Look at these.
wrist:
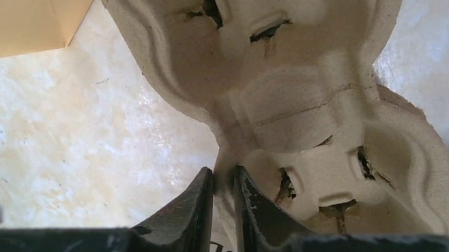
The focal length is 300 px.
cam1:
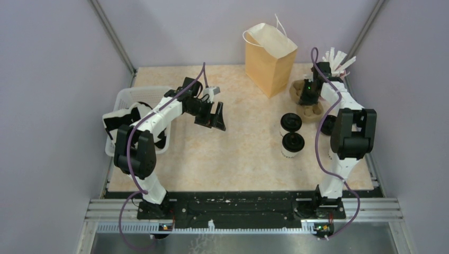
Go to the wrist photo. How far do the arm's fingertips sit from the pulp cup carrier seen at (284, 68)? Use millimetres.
58 millimetres

